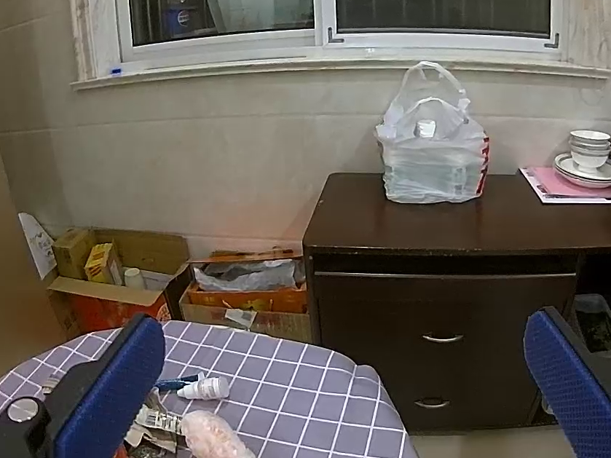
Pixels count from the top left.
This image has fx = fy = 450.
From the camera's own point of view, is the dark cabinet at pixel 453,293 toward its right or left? right
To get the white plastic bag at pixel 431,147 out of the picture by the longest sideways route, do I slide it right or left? left
